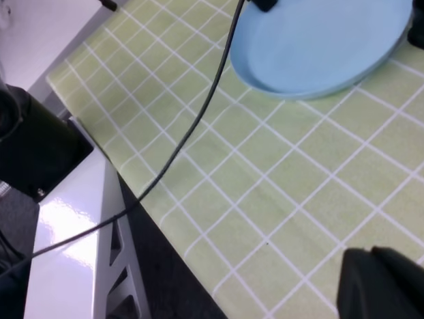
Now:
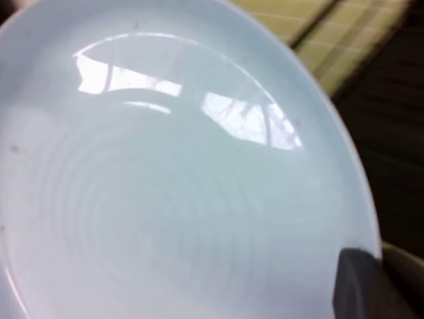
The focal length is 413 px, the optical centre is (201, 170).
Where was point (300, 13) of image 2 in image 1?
out of view
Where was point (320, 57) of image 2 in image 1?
out of view
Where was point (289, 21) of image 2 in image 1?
out of view
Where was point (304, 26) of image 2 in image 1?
out of view
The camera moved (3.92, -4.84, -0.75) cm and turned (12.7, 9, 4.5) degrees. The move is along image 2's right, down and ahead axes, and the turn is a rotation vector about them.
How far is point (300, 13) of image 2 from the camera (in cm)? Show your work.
Same point in image 1: out of view, so can't triangulate
Estimated depth ≈ 53.3 cm
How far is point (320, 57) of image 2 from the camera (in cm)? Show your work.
Same point in image 1: out of view, so can't triangulate
Estimated depth ≈ 47.7 cm
